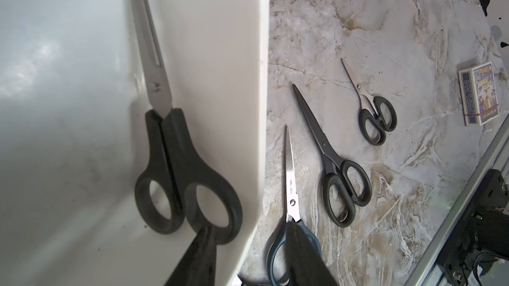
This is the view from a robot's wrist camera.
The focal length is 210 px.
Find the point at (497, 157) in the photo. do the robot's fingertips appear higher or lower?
lower
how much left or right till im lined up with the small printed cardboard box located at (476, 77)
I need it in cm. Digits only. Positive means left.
-35.2
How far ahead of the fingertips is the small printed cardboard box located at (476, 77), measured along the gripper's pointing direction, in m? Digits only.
0.254
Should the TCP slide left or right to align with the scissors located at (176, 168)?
left
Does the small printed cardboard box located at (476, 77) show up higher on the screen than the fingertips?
yes
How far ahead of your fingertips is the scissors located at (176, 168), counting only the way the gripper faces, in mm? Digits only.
20
